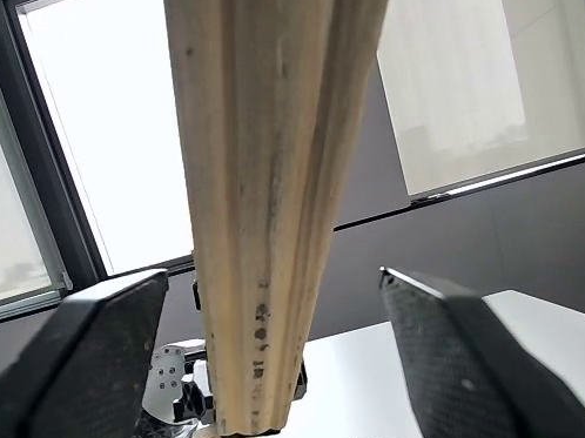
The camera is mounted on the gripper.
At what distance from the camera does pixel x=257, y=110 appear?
Maybe 68 mm.
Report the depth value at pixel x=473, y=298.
74 mm from the camera.
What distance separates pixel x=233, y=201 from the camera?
80 mm or so.
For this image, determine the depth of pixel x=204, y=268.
Close to 90 mm.
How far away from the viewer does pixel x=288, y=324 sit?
That's 108 mm.
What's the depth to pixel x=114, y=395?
It's 71 mm away.
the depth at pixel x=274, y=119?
Maybe 69 mm.
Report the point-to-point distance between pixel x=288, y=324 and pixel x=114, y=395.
It's about 52 mm.
